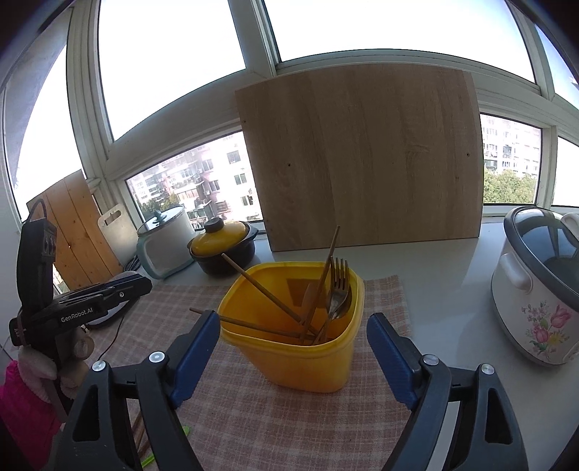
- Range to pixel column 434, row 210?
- I'd say 42.8 centimeters.
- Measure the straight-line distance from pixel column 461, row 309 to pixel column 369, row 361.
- Looks like 18.9 centimeters.
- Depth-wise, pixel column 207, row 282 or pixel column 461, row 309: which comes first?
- Looks like pixel column 461, row 309.
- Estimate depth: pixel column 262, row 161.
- Looks like 46.9 centimeters.
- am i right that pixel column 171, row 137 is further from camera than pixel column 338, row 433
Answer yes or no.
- Yes.
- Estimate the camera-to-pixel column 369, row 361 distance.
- 27.3 centimeters from the camera.
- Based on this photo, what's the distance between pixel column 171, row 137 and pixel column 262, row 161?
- The distance is about 30.7 centimeters.
